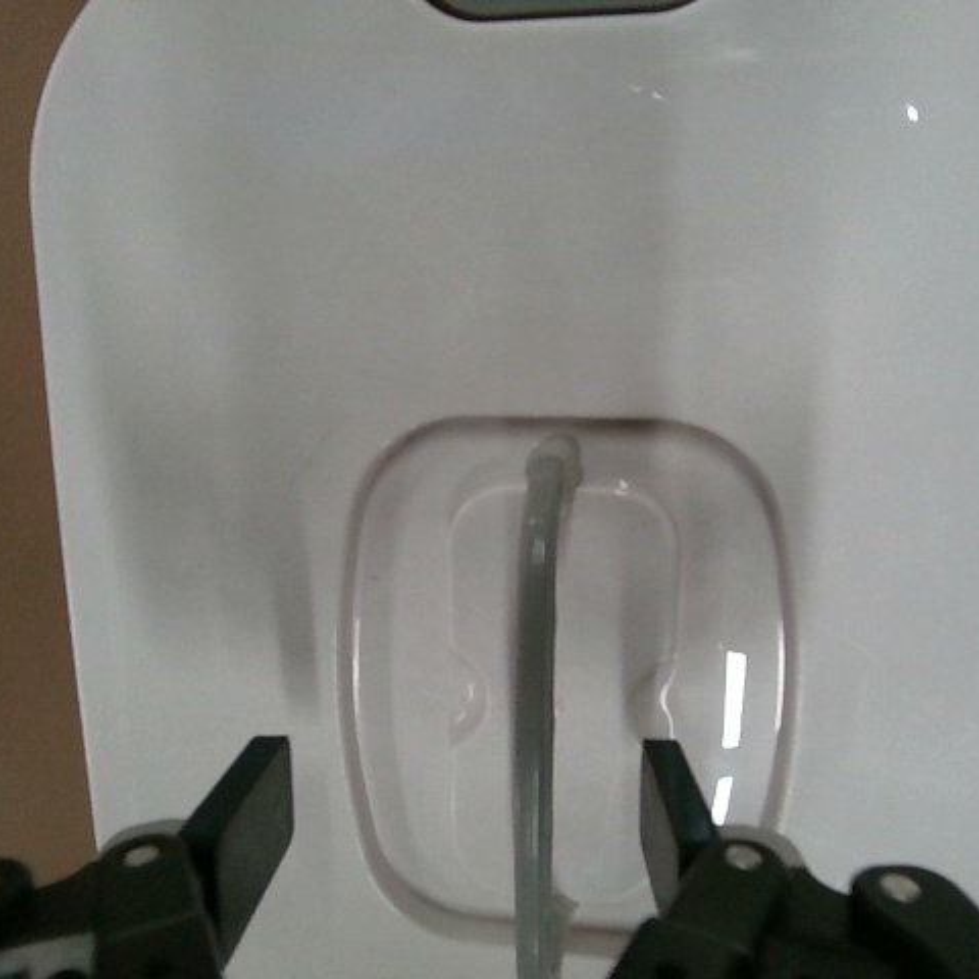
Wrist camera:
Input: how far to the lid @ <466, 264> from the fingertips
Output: 11.4 centimetres
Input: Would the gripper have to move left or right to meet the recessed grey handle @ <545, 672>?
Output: Right
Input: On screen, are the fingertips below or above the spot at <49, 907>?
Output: Above
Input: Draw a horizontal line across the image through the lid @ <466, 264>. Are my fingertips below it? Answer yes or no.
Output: Yes
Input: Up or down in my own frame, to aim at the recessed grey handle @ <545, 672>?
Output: Up
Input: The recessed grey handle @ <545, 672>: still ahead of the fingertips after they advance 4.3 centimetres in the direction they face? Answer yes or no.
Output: No
